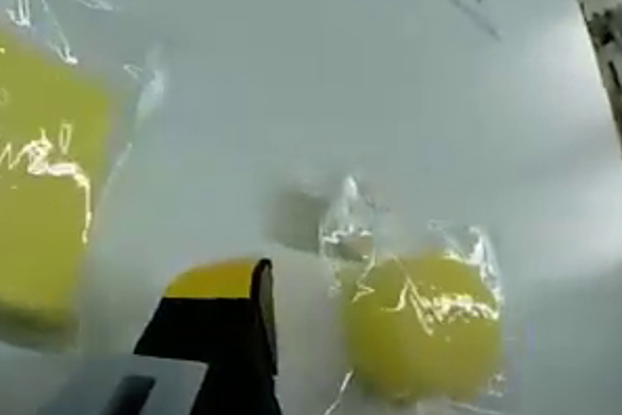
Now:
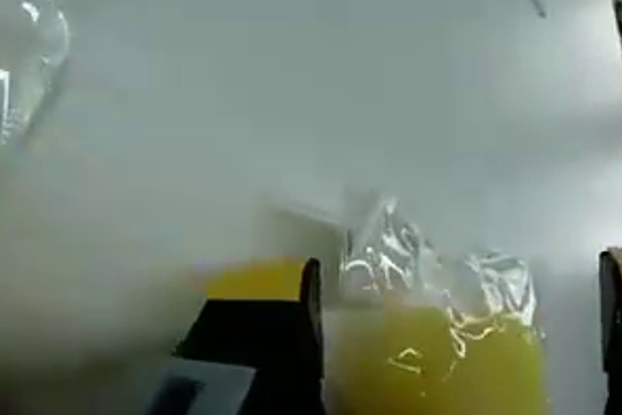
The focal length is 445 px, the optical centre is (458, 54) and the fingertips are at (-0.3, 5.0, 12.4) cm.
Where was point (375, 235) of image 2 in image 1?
[345, 209]
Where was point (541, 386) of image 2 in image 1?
[502, 325]
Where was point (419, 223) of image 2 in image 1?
[381, 195]
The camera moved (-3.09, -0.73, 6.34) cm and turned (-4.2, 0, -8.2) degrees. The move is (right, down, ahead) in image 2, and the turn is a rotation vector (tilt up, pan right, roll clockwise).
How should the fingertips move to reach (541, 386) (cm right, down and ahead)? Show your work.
Same point in image 1: (502, 325)
Lens distortion: too large to triangulate
Depth ≈ 14.3 cm
Right of the camera ≈ 3.4 cm
Down from the camera ≈ 13.7 cm
From the fingertips = (right, down, depth) − fingertips = (3.4, 13.7, 14.3) − (-0.3, 5.0, 12.4) = (3.7, 8.7, 1.9) cm
Would the fingertips close on that exact spot? no
